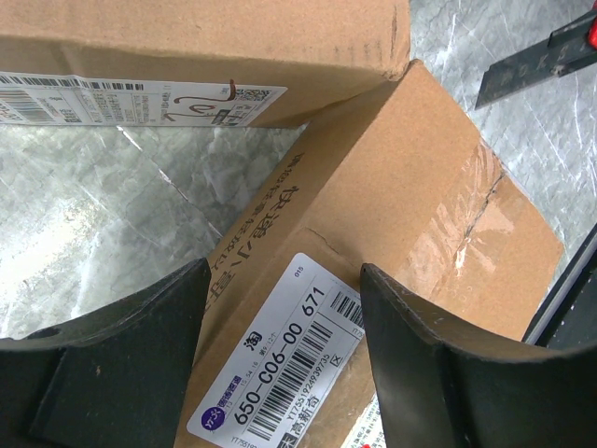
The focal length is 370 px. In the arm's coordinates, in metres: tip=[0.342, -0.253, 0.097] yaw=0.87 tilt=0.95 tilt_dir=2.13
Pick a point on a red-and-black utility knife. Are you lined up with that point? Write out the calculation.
Red-and-black utility knife: at (569, 50)
Going straight down, the gripper lands at: (282, 269)
Gap right in the picture ≈ 0.100 m
Gap up in the picture ≈ 0.089 m
Picture right, in the arm's axes = (cos(yaw), sin(yaw)) = (cos(0.87), sin(0.87)) = (0.645, 0.764)
Picture up, in the arm's axes = (-sin(yaw), cos(yaw)) = (-0.764, 0.645)
Move = gap right × picture right + gap up × picture up = 0.100 × (0.645, 0.764) + 0.089 × (-0.764, 0.645) = (-0.003, 0.134) m
Target = tip + move = (0.342, -0.253) + (-0.003, 0.134) = (0.339, -0.119) m
Distance to move = √((-0.003)² + 0.134²) = 0.134 m
Lined up (within 0.02 m)? 0.134 ≥ 0.02, so no
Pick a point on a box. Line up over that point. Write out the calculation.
Box: at (390, 182)
Going straight down, the gripper lands at: (282, 269)
Gap right in the picture ≈ 0.044 m
Gap up in the picture ≈ 0.037 m
Picture right, in the arm's axes = (cos(yaw), sin(yaw)) = (cos(0.87), sin(0.87)) = (0.645, 0.764)
Picture up, in the arm's axes = (-sin(yaw), cos(yaw)) = (-0.764, 0.645)
Move = gap right × picture right + gap up × picture up = 0.044 × (0.645, 0.764) + 0.037 × (-0.764, 0.645) = (0.000, 0.057) m
Target = tip + move = (0.342, -0.253) + (0.000, 0.057) = (0.342, -0.196) m
Distance to move = √(0.000² + 0.057²) = 0.057 m
Lined up already (within 0.02 m)? 0.057 ≥ 0.02, so no
